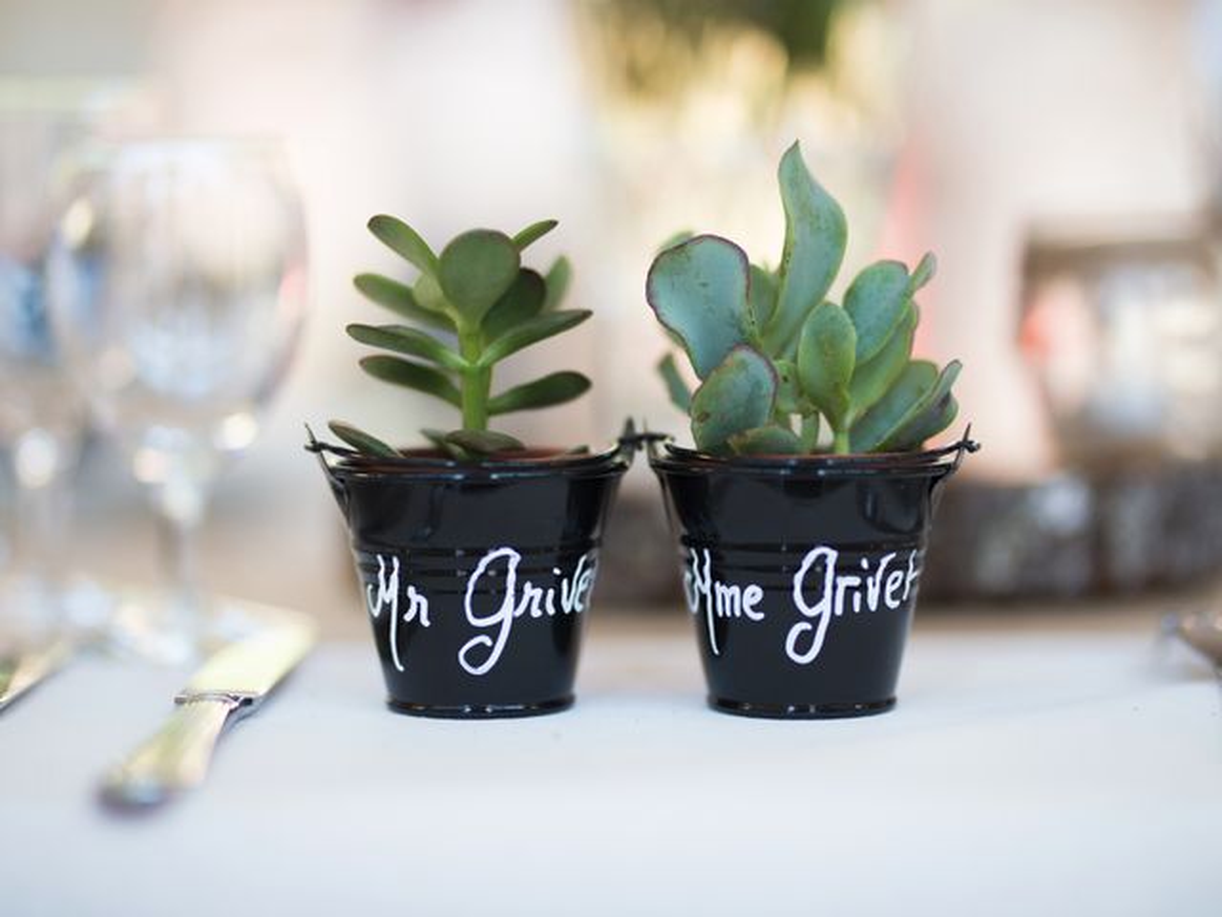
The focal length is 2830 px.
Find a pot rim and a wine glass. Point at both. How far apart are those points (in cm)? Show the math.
Pot rim: pixel (814, 463), depth: about 62.0 cm
Wine glass: pixel (180, 333), depth: about 86.3 cm
Difference across the image: about 18.0 cm
Depth difference = 86.3 - 62.0 = 24.3 cm
Straight-line distance = sqrt(difference across the image^2 + depth difference^2) = sqrt(18.0^2 + 24.3^2) = 30.2 cm
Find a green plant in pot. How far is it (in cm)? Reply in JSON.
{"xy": [802, 459], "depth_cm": 62.2}
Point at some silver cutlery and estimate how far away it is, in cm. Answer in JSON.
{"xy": [209, 713], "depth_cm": 62.2}
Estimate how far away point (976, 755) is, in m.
0.59
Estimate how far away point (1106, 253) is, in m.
1.13
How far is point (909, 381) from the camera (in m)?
0.65
